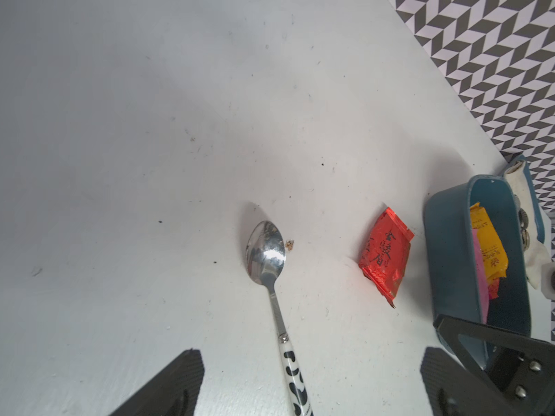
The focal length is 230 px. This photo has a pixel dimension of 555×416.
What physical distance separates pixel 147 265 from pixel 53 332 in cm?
5.4

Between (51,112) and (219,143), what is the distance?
102 mm

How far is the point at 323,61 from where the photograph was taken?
10.77 inches

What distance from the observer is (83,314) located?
143mm

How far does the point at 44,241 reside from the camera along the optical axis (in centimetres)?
13.9

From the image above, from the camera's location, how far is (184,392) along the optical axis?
84 mm

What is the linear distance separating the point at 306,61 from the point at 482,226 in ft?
1.116

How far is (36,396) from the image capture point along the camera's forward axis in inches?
5.08

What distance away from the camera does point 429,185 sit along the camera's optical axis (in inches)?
14.00

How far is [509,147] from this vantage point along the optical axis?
520 mm

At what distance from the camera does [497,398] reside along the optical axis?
57mm

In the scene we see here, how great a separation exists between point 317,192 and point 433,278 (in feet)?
0.698

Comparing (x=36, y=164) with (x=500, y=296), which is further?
(x=500, y=296)

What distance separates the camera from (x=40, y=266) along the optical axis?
137mm

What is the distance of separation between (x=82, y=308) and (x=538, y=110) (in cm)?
73.0

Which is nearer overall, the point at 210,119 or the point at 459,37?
the point at 210,119

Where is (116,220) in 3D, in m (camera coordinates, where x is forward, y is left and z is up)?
(0.157, 0.104, -0.008)

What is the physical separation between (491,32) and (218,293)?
1.784 feet

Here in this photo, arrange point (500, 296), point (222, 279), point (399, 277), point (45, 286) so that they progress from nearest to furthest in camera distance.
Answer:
point (45, 286) < point (222, 279) < point (399, 277) < point (500, 296)

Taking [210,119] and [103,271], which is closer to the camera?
[103,271]

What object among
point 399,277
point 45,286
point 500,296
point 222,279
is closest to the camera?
point 45,286

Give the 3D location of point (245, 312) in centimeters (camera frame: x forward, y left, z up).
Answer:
(19.0, 2.5, -8.0)

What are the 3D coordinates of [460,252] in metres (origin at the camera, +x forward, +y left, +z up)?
(0.275, -0.226, -0.051)
